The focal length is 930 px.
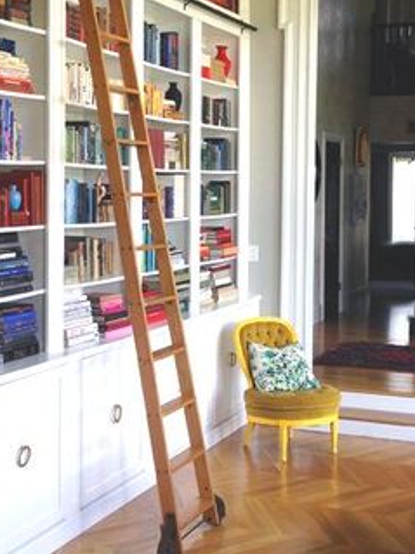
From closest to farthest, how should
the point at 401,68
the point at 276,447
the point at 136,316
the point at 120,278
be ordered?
the point at 136,316 → the point at 120,278 → the point at 276,447 → the point at 401,68

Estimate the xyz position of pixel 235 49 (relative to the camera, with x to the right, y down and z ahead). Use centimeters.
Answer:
(20, -162, 654)

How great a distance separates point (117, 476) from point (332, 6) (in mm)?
8233

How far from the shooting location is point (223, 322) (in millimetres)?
6134

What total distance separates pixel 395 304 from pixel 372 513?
8020mm

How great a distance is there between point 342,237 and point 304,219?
220 inches

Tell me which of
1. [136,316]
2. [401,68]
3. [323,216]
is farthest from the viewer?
[401,68]

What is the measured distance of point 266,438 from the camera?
6.23m

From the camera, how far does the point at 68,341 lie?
4.48 meters

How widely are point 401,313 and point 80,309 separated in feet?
25.6

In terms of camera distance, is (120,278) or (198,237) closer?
(120,278)

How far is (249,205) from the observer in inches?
267

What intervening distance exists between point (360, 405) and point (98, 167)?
114 inches

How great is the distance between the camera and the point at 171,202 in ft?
18.7

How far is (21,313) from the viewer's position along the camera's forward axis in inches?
165

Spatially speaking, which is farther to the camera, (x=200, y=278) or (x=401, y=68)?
(x=401, y=68)

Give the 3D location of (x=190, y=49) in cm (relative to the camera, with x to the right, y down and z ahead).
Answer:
(-11, -143, 577)

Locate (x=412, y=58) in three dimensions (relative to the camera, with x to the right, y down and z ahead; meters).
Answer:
(2.95, -3.16, 13.34)

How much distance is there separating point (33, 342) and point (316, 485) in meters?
1.92

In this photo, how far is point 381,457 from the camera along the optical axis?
584 centimetres

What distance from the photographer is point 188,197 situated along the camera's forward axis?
19.2ft

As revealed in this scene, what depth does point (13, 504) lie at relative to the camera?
3971 millimetres

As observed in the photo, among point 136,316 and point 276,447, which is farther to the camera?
point 276,447
